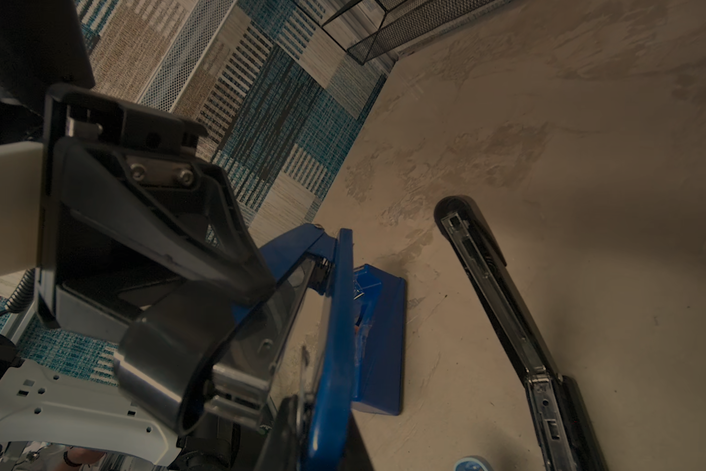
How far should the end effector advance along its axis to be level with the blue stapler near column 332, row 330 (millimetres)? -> 9 mm
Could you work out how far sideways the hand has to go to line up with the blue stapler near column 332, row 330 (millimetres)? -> right by 7 mm
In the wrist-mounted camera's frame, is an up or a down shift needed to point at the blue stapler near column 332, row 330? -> up
